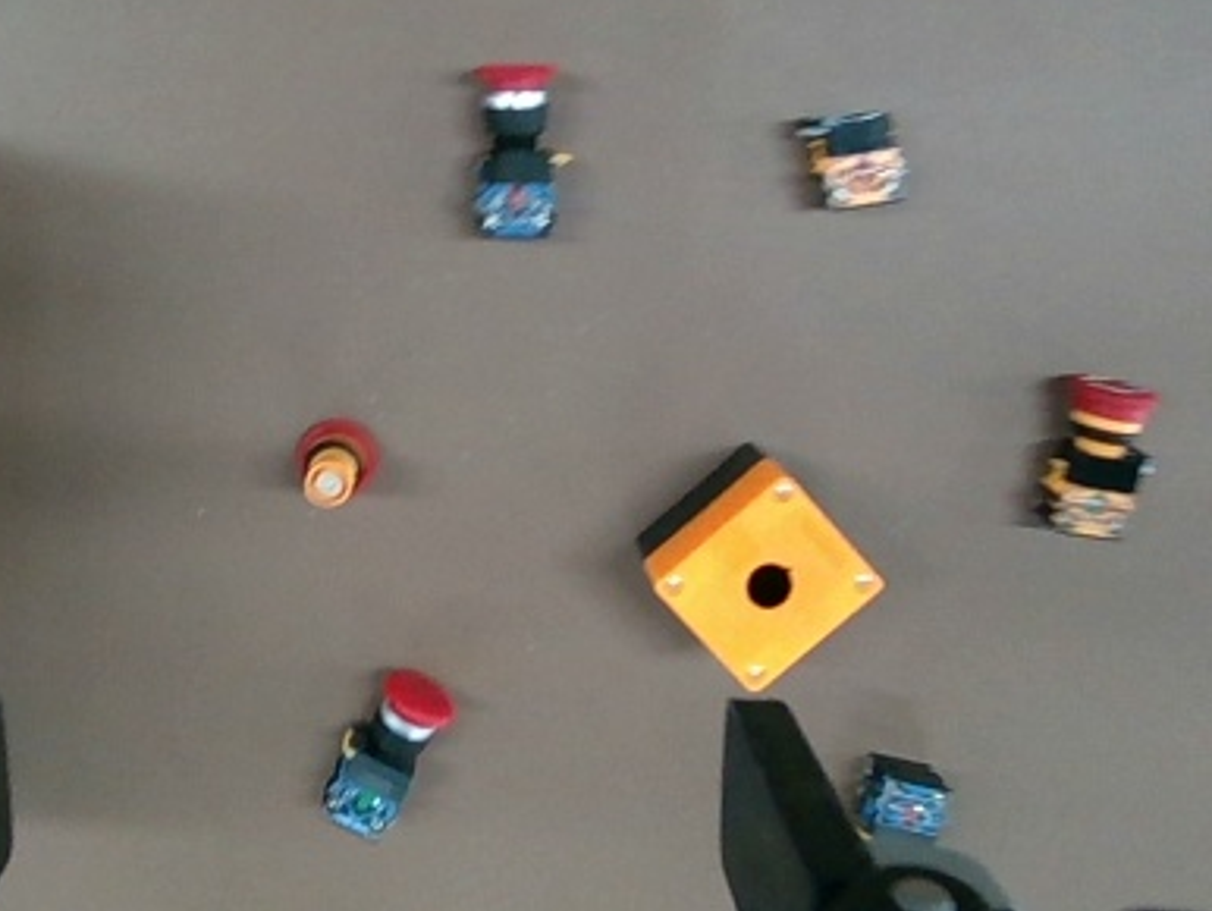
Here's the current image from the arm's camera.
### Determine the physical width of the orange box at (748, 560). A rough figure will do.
About 8 centimetres.

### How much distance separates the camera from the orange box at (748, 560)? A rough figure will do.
About 54 centimetres.

